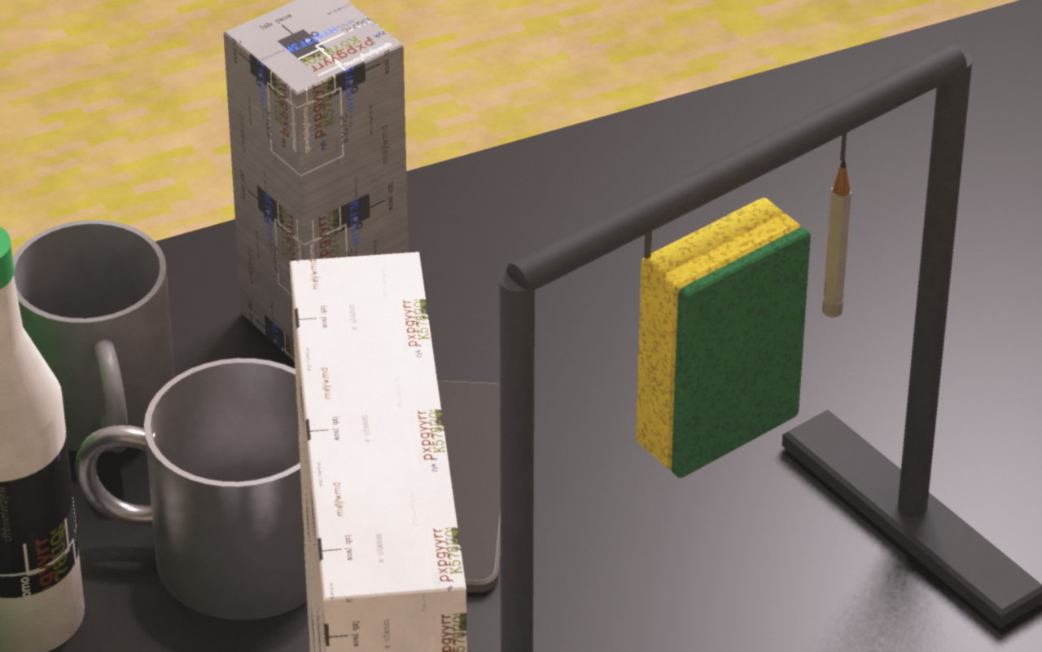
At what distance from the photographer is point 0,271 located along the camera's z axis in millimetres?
1658

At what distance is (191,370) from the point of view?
1812 mm

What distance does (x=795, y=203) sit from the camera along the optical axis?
204.5 cm

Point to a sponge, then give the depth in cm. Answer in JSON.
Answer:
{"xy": [721, 337], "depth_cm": 161.8}

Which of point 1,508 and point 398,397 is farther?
point 1,508

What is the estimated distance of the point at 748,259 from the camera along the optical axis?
160.4 centimetres

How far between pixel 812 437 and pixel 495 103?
5.293ft

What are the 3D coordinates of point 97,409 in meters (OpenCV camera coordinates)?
(-0.211, 0.041, 1.878)

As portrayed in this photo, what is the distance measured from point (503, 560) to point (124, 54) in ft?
6.349

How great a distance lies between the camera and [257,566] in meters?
1.788

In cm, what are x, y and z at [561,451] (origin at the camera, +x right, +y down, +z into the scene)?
(2.0, 6.3, 189.8)

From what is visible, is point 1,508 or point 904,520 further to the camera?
point 904,520

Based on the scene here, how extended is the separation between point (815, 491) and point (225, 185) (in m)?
1.574

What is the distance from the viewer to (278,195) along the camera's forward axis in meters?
1.880

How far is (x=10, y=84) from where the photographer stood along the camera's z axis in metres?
3.492

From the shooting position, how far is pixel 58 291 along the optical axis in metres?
1.918

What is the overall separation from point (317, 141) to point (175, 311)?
17.6 centimetres
